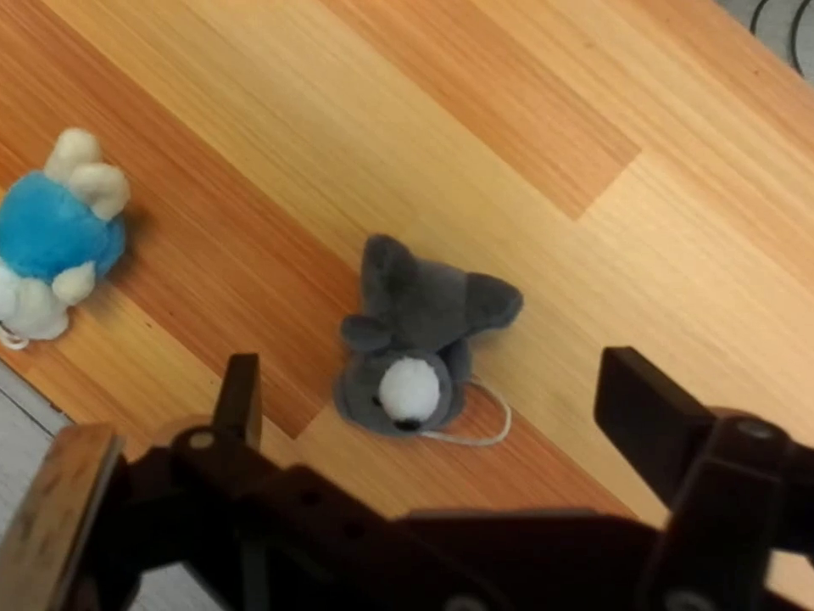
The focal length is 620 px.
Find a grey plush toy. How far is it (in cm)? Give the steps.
Location: (433, 304)
Edge pixels: (383, 434), (448, 265)
Apparent size = sqrt((448 - 383)^2 + (434 - 265)^2) = 181 px
Actual size: about 5.8 cm
Depth = focal length * actual size / apparent size = 620 * 5.8 / 181 = 19.9 cm
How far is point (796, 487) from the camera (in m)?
0.112
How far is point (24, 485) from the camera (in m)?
0.196
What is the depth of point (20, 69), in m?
0.224
